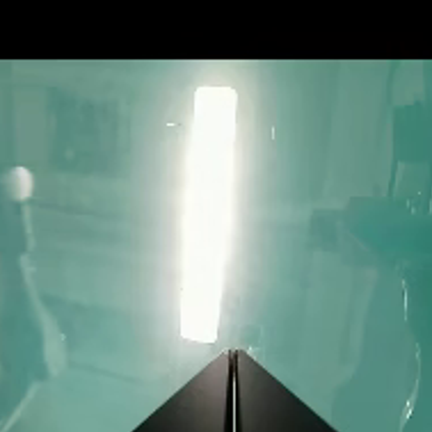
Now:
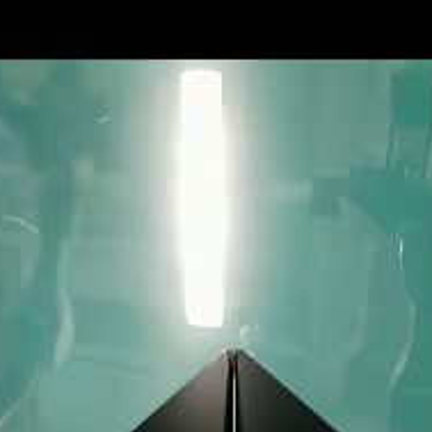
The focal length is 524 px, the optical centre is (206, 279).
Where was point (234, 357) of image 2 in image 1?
on the gripper
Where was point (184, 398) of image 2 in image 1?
on the gripper
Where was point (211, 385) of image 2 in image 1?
on the gripper
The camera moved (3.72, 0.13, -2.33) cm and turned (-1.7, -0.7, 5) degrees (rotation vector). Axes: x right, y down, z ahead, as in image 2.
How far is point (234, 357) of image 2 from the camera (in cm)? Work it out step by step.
Same point in image 1: it moves with the camera, so can't triangulate
Depth by eye ≈ 16.1 cm
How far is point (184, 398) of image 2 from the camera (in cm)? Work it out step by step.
Same point in image 1: it moves with the camera, so can't triangulate
Depth by eye ≈ 12.9 cm
